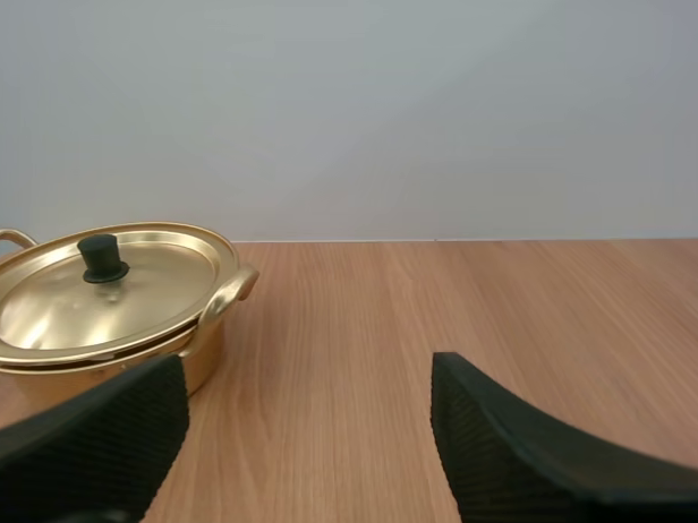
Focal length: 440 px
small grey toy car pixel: No small grey toy car in this image.
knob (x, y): x=102, y=258
